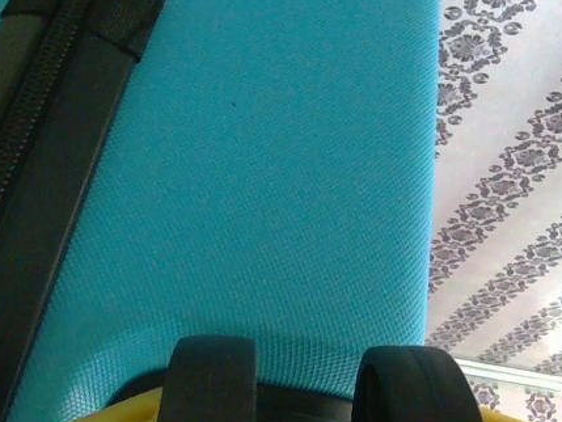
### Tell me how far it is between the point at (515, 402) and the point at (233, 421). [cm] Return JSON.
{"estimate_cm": 121.4}

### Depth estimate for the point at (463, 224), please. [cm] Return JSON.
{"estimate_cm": 70.5}

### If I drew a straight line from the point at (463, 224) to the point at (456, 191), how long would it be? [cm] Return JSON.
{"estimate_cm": 8.0}

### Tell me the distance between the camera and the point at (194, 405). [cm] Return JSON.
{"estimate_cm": 6.6}

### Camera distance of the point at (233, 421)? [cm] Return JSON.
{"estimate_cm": 6.4}

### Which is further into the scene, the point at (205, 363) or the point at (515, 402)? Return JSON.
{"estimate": "point at (515, 402)"}

